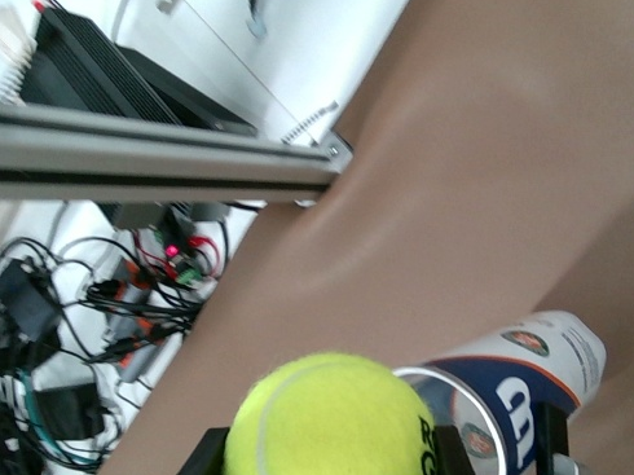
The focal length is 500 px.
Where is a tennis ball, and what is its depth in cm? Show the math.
Pixel: (331, 462)
Edges: (224, 463), (435, 463)
Span in pixels = 435 - 224 = 211 px
Real span ≈ 5.8 cm
Distance = focal length · real span / span in pixels = 500 · 5.8 / 211 = 13.7 cm
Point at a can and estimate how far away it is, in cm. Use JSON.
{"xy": [481, 388], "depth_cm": 21.7}
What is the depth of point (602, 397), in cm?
37.9
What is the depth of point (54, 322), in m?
0.80
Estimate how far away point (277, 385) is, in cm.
14.5
